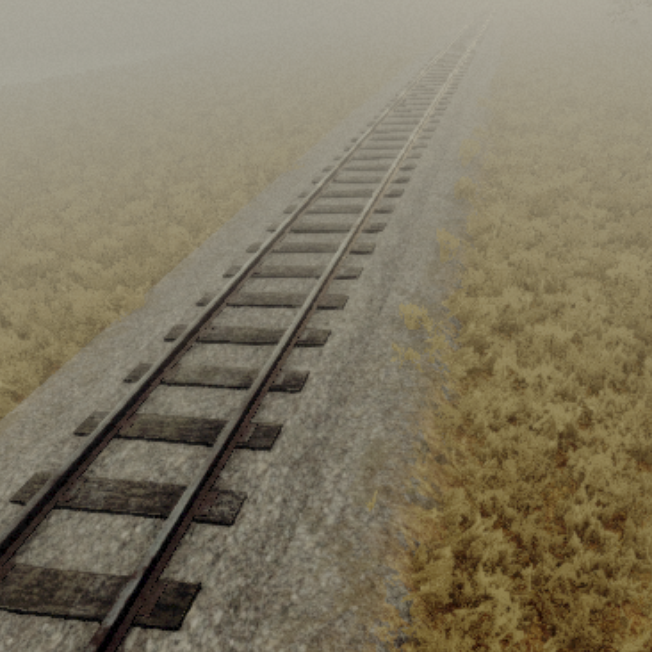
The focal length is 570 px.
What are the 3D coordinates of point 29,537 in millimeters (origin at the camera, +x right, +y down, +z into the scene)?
(-2886, 2103, 5790)

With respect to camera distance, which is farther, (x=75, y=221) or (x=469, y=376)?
(x=75, y=221)

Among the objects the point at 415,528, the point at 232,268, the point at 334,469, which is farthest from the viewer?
the point at 232,268

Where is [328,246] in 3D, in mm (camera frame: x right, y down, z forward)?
(109, -1479, 11204)

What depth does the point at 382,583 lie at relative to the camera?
4933 mm

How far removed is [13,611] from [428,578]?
3617 mm

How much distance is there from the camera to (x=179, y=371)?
799 centimetres

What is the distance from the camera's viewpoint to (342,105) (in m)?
24.6

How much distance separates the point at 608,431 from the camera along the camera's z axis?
6.38 meters

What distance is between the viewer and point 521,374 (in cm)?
748

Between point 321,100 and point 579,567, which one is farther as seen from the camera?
point 321,100

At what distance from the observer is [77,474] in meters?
6.38

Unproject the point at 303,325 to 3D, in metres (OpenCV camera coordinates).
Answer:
(-0.29, 0.02, 8.61)

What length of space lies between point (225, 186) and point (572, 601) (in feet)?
46.9

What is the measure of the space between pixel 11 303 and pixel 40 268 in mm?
1876

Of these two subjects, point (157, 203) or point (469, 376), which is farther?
point (157, 203)

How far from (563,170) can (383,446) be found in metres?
11.5

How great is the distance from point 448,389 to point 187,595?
4.21 metres

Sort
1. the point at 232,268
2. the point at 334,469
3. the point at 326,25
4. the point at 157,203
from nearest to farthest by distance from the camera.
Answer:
the point at 334,469, the point at 232,268, the point at 157,203, the point at 326,25

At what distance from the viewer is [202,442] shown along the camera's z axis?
6.61 meters

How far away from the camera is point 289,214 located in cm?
1324

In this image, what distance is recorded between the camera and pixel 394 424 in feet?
22.0
